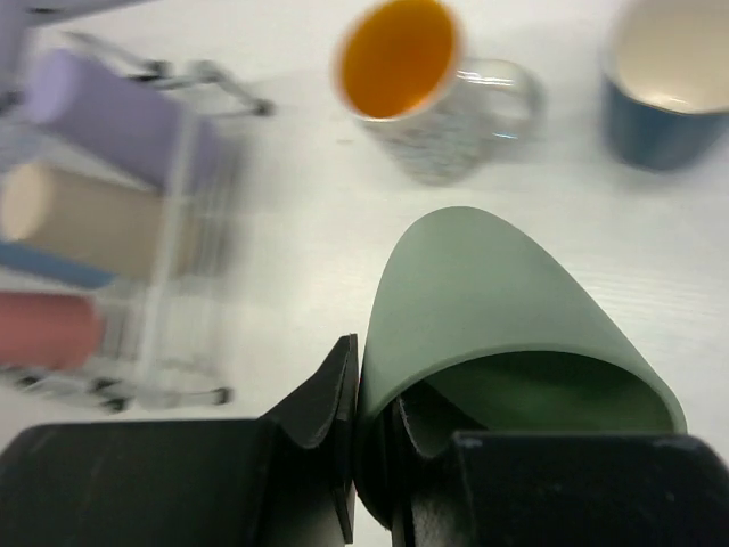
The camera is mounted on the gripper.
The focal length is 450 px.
depth to point [70, 62] (mm) = 313
depth to the mint tumbler at pixel [490, 308] (mm) = 96
depth to point [105, 349] (mm) = 507
depth to point [38, 345] (mm) = 401
depth to point [580, 418] (mm) = 124
depth to point [615, 127] (mm) = 281
